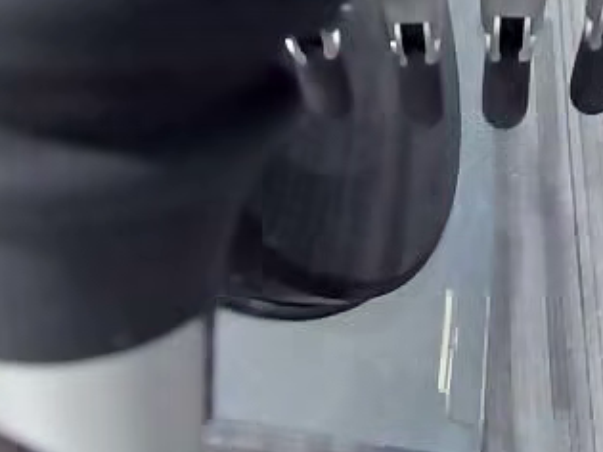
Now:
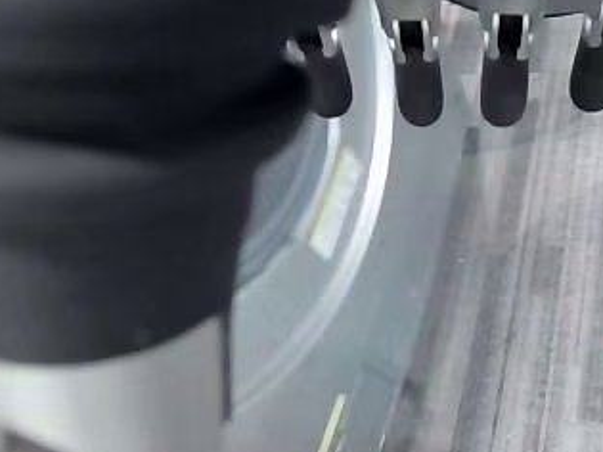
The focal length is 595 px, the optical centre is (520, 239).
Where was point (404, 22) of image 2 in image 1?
on the gripper
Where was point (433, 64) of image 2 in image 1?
on the gripper
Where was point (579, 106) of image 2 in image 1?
on the gripper
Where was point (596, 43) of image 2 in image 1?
on the gripper
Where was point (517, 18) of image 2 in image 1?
on the gripper
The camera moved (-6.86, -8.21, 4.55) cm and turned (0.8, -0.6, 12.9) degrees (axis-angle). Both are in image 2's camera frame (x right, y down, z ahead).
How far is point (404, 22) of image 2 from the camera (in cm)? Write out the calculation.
Same point in image 1: it moves with the camera, so can't triangulate
Estimated depth ≈ 14.0 cm
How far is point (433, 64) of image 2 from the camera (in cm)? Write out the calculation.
Same point in image 1: it moves with the camera, so can't triangulate
Estimated depth ≈ 15.7 cm
